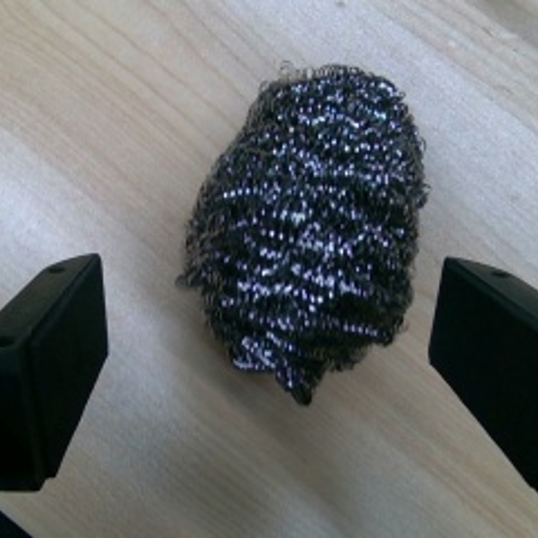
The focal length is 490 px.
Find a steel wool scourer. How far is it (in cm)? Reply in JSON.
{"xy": [308, 225], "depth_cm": 9.1}
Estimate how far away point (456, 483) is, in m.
0.14
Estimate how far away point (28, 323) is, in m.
0.07
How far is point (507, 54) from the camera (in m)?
0.13
